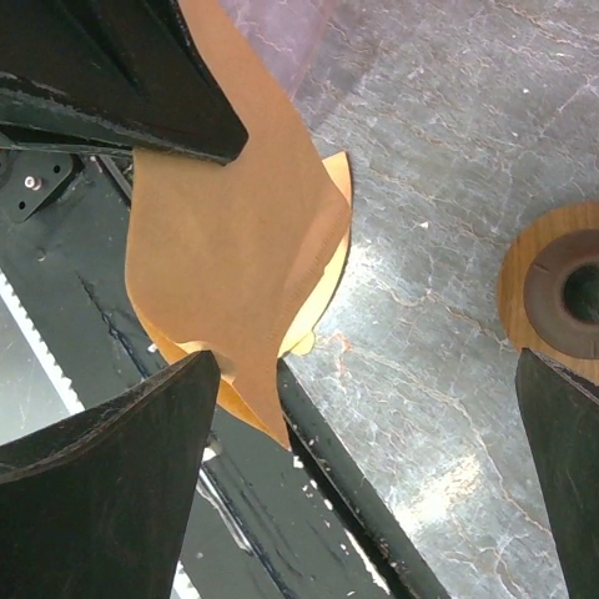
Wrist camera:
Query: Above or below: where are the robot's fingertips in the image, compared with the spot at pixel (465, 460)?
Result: above
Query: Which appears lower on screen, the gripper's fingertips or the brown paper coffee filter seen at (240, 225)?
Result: the gripper's fingertips
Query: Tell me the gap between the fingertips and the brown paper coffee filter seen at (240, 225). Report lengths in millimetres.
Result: 57
